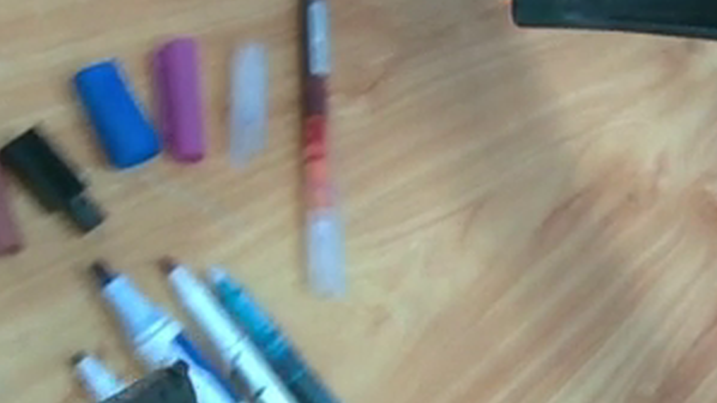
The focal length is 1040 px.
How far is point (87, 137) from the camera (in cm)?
31.9
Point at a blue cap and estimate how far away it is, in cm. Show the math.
Location: (116, 113)
Opposite edges: (91, 66), (140, 165)
Apparent size = sqrt((140 - 91)**2 + (165 - 66)**2) = 110 px
Actual size ~ 3.4 cm
Depth = focal length * actual size / apparent size = 1040 * 3.4 / 110 = 32.1 cm
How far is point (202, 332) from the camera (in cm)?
32.5
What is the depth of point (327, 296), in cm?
36.5
